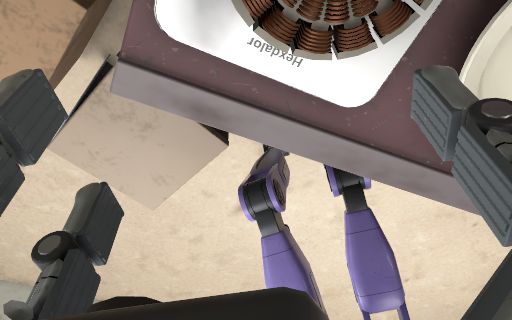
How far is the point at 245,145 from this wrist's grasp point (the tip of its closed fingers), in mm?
1255

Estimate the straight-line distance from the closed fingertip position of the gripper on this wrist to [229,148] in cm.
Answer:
126.4

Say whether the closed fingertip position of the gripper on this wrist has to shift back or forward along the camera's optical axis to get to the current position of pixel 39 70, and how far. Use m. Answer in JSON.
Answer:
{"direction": "back", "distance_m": 0.020}

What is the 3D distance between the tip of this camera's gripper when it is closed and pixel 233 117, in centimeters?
16.6

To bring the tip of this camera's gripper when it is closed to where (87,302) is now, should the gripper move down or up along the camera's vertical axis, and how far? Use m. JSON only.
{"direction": "down", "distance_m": 0.066}

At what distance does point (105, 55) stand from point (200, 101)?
1005 mm

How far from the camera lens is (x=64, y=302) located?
128 mm

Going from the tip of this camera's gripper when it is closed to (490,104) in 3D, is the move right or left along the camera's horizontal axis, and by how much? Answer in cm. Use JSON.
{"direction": "right", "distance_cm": 7.4}

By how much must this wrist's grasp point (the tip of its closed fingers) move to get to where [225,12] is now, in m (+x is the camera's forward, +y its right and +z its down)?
(0.099, -0.015, -0.080)

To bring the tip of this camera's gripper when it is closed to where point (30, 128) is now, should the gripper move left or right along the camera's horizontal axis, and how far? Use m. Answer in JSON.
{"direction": "left", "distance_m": 0.068}

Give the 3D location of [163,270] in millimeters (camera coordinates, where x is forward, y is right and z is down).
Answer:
(1851, -438, 523)

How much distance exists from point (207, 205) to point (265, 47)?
53.70 inches

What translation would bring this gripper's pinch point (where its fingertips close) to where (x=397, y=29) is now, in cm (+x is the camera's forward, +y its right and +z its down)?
(8.2, 9.0, -6.4)

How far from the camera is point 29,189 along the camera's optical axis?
1.510 m

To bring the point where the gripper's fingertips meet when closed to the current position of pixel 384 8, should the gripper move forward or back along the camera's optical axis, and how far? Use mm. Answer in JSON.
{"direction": "forward", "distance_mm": 74}

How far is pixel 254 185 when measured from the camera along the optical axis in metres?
0.916

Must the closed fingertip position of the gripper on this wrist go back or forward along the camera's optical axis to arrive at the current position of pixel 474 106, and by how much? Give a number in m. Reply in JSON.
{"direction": "back", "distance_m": 0.037}

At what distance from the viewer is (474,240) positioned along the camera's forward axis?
177.6 centimetres

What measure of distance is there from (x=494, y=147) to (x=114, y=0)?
1.168m

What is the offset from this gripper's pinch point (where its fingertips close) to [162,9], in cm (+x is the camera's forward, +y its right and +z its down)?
(9.7, -5.5, -8.1)
